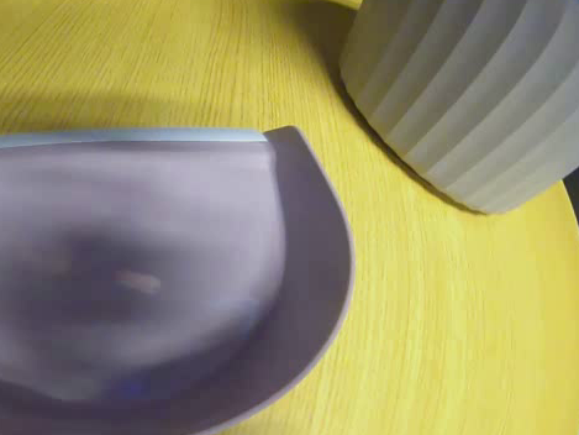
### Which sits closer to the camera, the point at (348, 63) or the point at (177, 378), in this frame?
the point at (177, 378)

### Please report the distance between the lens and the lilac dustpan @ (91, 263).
13.6 cm

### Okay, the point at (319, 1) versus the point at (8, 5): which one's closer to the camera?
the point at (8, 5)

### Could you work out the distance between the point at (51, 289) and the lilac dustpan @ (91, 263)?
2.0 cm

